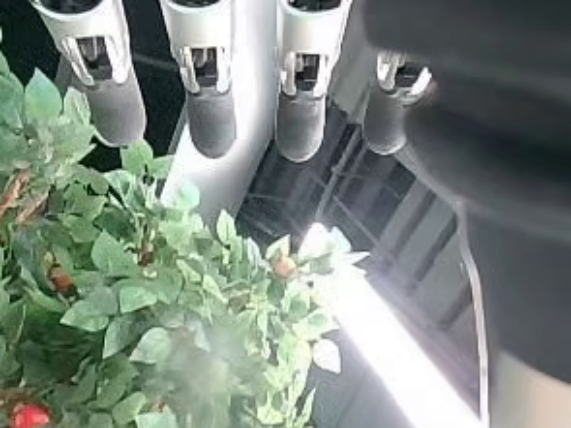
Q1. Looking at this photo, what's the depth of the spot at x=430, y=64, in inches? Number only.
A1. 3

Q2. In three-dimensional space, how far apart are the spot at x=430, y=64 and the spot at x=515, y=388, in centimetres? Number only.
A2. 4

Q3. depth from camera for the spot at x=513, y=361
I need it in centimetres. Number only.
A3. 7

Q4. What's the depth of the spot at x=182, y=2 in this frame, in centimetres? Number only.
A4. 16

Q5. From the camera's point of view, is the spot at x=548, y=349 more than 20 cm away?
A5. No

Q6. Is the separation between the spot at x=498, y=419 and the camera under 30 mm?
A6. No

